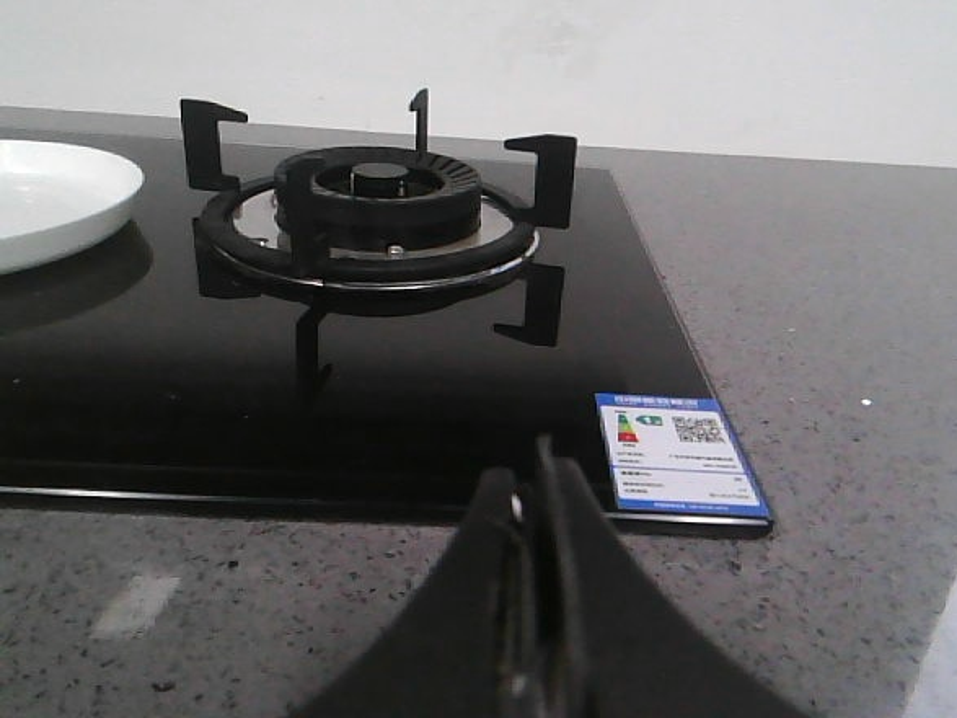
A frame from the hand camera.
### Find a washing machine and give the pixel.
No washing machine visible.

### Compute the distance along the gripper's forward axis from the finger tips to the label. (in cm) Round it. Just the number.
13

